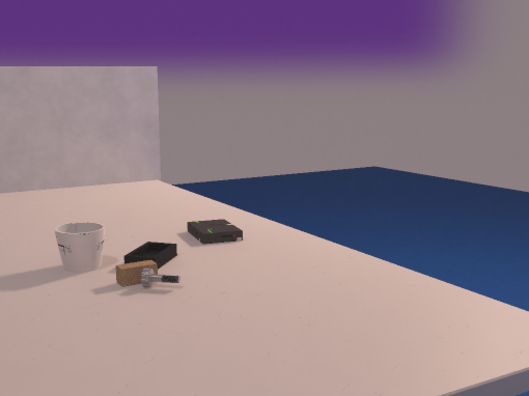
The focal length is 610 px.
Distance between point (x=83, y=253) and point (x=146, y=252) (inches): 5.3
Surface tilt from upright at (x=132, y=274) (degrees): 0
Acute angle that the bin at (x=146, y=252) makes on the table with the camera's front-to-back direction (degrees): 13
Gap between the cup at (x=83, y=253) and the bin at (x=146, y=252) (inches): 1.5
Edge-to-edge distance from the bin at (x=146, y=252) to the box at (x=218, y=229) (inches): 3.4
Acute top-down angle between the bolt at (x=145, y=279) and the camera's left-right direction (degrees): 7
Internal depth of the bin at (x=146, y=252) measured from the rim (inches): 0.6
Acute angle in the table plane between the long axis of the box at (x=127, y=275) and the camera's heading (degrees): 57
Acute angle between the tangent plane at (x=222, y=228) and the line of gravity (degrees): 88
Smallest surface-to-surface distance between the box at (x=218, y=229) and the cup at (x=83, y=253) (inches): 8.2
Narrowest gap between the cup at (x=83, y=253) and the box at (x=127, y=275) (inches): 2.9
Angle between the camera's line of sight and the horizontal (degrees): 11
